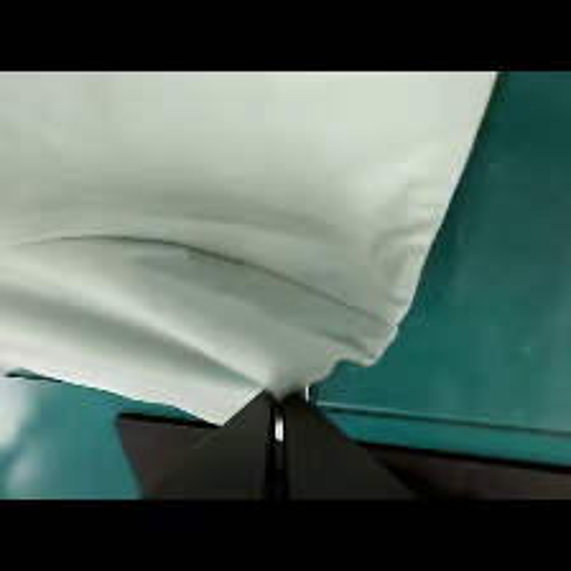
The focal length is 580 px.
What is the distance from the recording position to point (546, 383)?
0.743ft

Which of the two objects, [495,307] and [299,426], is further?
[495,307]

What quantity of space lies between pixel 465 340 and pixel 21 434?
0.26 meters

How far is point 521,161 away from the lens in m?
0.18

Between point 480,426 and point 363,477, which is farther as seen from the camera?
point 480,426

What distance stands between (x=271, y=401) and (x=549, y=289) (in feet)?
0.37

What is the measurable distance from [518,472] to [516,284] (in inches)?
3.82

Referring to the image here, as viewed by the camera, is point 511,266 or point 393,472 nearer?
point 511,266

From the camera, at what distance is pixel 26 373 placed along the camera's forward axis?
1.019 ft

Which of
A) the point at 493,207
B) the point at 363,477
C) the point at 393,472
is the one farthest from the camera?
the point at 393,472

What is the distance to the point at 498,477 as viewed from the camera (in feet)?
0.86

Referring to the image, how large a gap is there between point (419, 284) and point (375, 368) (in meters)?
0.04

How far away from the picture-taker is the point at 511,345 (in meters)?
0.22

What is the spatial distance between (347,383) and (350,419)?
22 mm

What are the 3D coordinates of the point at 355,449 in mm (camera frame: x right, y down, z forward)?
(23, 29, 126)

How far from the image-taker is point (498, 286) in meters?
0.21

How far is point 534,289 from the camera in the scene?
0.20 metres

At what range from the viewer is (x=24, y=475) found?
1.234 feet

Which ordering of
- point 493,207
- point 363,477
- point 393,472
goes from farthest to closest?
point 393,472 → point 493,207 → point 363,477

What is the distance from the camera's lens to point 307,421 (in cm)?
14.2

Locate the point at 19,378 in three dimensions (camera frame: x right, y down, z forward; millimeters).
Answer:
(-123, 33, 315)

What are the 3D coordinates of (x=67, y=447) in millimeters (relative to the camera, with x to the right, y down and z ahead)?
(-106, 77, 344)

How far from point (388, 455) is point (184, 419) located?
0.336ft
